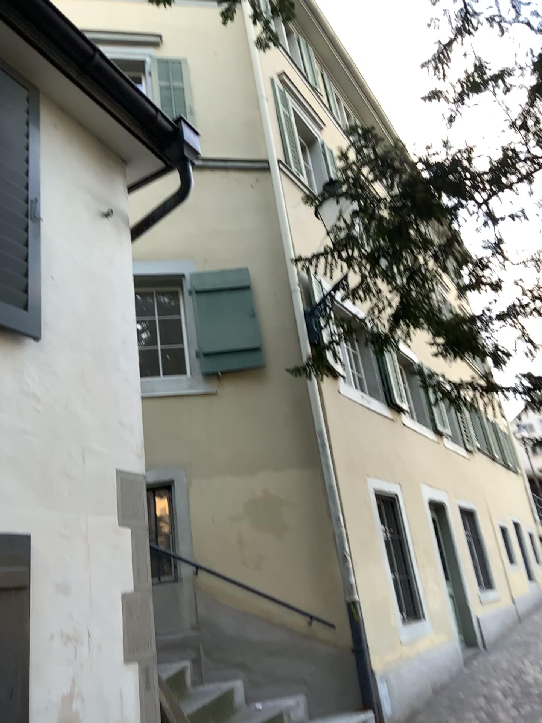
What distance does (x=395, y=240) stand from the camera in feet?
10.1

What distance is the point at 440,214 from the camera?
3.15 m

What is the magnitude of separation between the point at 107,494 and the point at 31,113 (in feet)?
7.13

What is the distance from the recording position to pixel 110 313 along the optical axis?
3617 millimetres

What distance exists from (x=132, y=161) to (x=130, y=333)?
1.37 metres

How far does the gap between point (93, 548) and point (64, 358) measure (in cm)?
97

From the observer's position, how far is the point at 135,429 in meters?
3.44

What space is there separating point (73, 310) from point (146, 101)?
5.35ft

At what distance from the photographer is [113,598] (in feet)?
9.64

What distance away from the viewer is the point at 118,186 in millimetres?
4160

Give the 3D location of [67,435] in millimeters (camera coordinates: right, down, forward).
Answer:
(-1014, 374, 3000)

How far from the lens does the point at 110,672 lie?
278cm

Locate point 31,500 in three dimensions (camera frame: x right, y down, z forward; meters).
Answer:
(-1.07, 0.62, 2.68)

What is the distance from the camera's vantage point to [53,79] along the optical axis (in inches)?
141

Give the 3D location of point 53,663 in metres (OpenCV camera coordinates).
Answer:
(-0.91, 1.27, 2.52)

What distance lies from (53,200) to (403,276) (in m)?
2.02

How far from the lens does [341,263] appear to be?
302 cm
